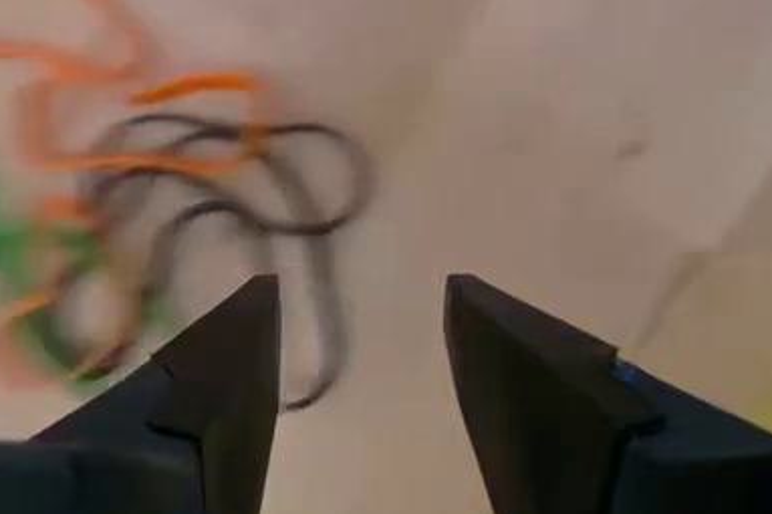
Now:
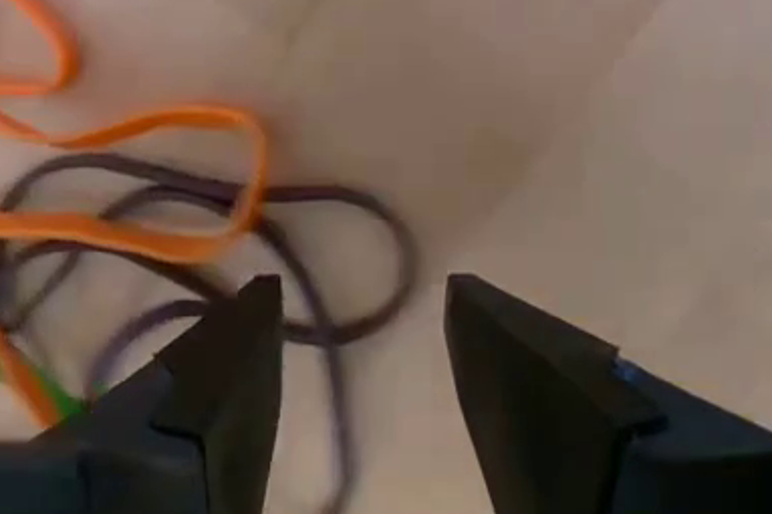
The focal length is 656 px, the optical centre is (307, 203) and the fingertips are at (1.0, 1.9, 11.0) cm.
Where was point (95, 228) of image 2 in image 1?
[162, 157]
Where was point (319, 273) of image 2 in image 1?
[303, 184]
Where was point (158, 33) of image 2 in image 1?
[194, 33]
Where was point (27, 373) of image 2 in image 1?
[119, 257]
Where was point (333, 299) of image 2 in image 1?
[314, 202]
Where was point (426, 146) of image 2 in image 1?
[362, 92]
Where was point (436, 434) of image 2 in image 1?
[406, 313]
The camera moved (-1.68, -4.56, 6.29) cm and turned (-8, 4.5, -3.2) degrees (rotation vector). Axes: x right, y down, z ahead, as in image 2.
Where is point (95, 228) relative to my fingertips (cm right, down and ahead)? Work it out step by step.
Same point in image 1: (162, 157)
Lens distortion: small
Without the rotation = (162, 157) rotated by (8, -4.5, 3.2) degrees = (109, 52)
Parallax in y = 52 − 228 = -176 px
Pixels from centre = 52 − 203 = -151 px
Depth = (focal length × move down − pixels from centre × move ahead) / parallax = (656 × (-4.56) − (-151) × 6.29) / (-176) = (-2991.36 − (-949.79)) / (-176) = -2041.57 / (-176) = 11.6 cm
Right of the camera = (x − centre x) × depth / focal length = (95 − 307) × 11.6 / 656 = -3.7 cm
Down from the camera = (y − centre y) × depth / focal length = (228 − 203) × 11.6 / 656 = 0.4 cm
From the fingertips = (right, down, depth) − fingertips = (-3.7, 0.4, 11.6) − (1.0, 1.9, 11.0) = (-4.7, -1.5, 0.6) cm
Between the fingers? maybe
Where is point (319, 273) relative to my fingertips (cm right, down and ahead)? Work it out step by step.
Same point in image 1: (303, 184)
Lens distortion: small
Without the rotation = (303, 184) rotated by (8, -4.5, 3.2) degrees = (255, 89)
Parallax in y = 89 − 273 = -184 px
Pixels from centre = 89 − 203 = -114 px
Depth = (focal length × move down − pixels from centre × move ahead) / parallax = (656 × (-4.56) − (-114) × 6.29) / (-184) = (-2991.36 − (-717.06)) / (-184) = -2274.3 / (-184) = 12.4 cm
Right of the camera = (x − centre x) × depth / focal length = (319 − 307) × 12.4 / 656 = 0.2 cm
Down from the camera = (y − centre y) × depth / focal length = (273 − 203) × 12.4 / 656 = 1.3 cm
From the fingertips = (right, down, depth) − fingertips = (0.2, 1.3, 12.4) − (1.0, 1.9, 11.0) = (-0.8, -0.6, 1.4) cm
Between the fingers? maybe
